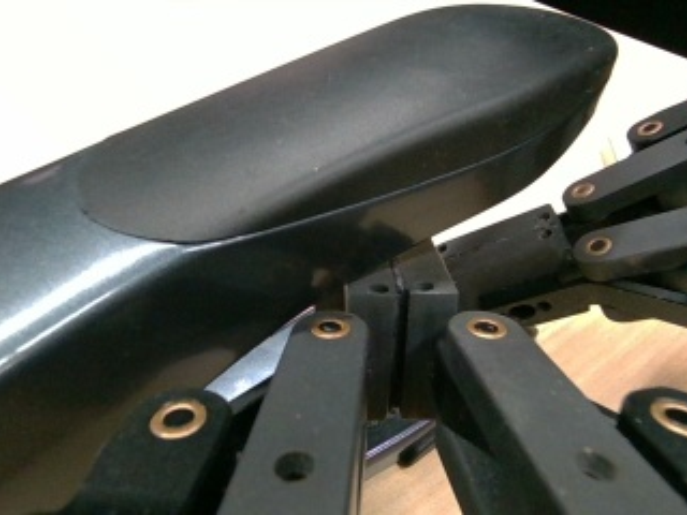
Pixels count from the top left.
what is distance of the spot at [136, 110] to the camera about 0.24 m
What's the length of the vector from the spot at [490, 340] to the spot at [271, 284]? about 0.04 m
Tell me which of the spot at [22, 166] and the spot at [490, 340] is more distant from the lens. the spot at [22, 166]
Is the spot at [76, 84] at a shallower depth than the spot at [290, 31]? yes
Depth-wise, which is further back, the spot at [271, 284] or the spot at [593, 352]? the spot at [593, 352]
Now find how far the spot at [76, 84] is from the spot at [290, 31]. about 0.14 m
Estimate how far the spot at [136, 110] lies from the spot at [593, 352] in the physical scene. about 0.23 m
